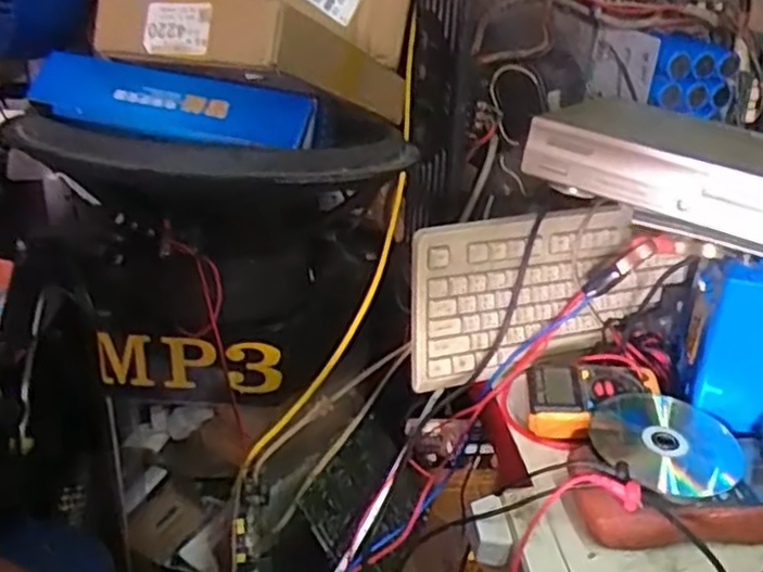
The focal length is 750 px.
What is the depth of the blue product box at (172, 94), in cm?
64.8
